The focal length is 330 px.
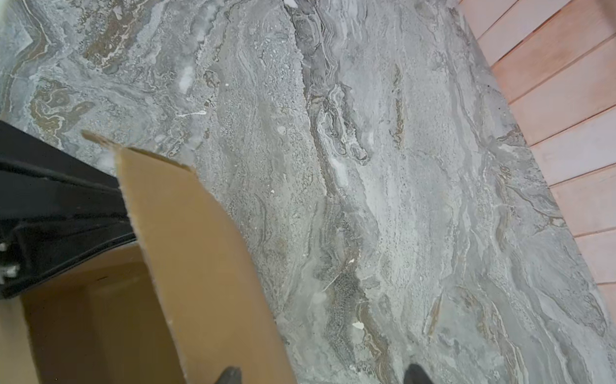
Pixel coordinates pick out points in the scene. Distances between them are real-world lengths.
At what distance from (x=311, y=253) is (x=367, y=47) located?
0.283 meters

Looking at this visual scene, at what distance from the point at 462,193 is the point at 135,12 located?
439 mm

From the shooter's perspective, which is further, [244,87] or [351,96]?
[351,96]

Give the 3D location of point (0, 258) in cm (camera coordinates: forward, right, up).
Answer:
(14.2, -12.7, -2.6)

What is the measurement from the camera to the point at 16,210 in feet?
0.409

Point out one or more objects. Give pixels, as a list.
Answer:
- paper box (199,266)

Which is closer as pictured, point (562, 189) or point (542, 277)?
point (542, 277)

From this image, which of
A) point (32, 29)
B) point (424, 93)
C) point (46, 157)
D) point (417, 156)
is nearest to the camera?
point (46, 157)

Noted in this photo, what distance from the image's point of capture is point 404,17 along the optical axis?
0.500 meters

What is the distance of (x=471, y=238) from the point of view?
416 millimetres

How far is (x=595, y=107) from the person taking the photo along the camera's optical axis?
1.391ft

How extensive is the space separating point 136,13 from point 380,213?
341mm

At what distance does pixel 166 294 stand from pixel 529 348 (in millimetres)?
458

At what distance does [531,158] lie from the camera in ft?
1.627

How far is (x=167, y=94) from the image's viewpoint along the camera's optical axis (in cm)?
35.3

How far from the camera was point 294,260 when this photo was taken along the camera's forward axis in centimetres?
34.1

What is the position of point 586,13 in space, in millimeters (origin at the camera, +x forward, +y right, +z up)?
(411, 357, 214)

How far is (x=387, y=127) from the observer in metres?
0.429
